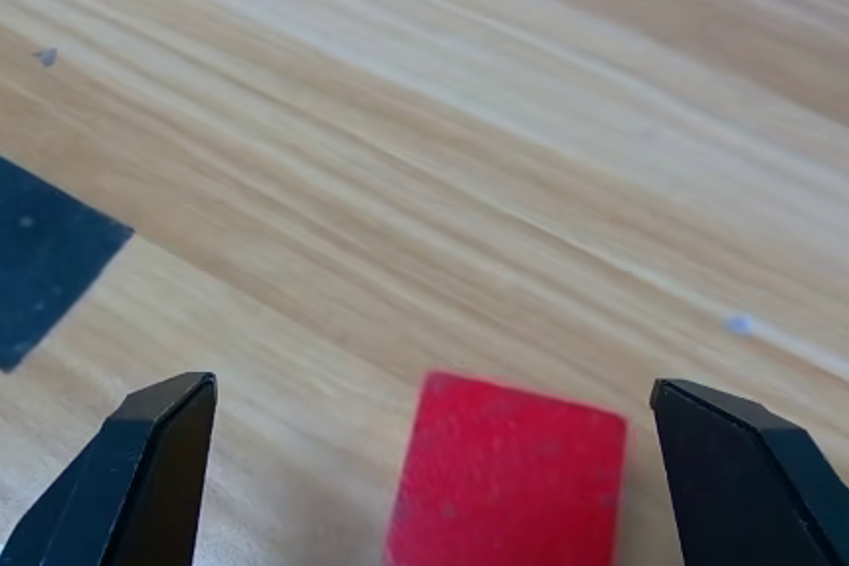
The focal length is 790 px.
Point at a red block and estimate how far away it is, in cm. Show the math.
Position in the image: (505, 513)
Edges: (403, 479), (615, 528)
Size in the image = sqrt((615 - 403)**2 + (528 - 479)**2) = 218 px
Actual size ~ 4.5 cm
Distance = focal length * actual size / size in the image = 790 * 4.5 / 218 = 16.3 cm
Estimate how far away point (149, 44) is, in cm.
23.6
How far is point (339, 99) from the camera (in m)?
0.225
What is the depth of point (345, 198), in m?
0.209
